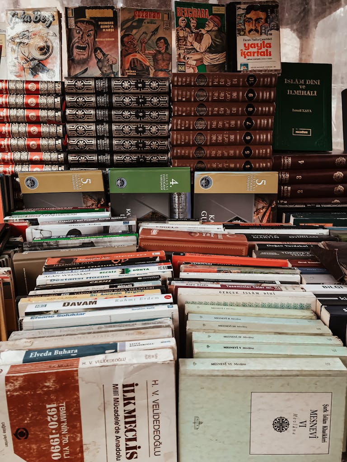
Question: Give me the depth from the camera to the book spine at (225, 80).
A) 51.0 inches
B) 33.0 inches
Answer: A) 51.0 inches

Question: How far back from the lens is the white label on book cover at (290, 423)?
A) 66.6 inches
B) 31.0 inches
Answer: B) 31.0 inches

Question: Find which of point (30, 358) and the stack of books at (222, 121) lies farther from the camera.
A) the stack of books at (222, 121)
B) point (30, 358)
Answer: A) the stack of books at (222, 121)

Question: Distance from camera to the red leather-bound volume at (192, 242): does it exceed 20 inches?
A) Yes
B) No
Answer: A) Yes

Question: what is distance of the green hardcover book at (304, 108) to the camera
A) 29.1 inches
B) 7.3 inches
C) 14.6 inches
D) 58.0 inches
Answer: D) 58.0 inches

